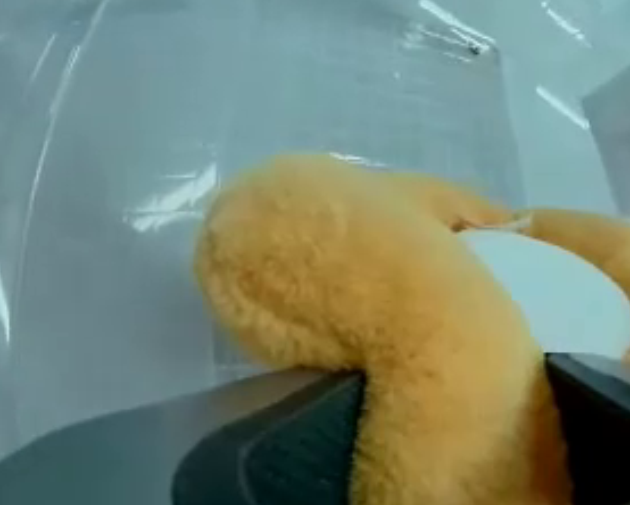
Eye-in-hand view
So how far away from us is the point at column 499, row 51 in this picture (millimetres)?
412 mm
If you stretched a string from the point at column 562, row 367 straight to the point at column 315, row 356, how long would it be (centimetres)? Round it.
8 cm
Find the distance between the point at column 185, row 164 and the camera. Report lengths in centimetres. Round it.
31 cm
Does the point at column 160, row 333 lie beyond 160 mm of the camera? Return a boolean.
True
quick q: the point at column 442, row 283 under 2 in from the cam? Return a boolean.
False
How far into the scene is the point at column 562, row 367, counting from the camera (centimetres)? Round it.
8 cm
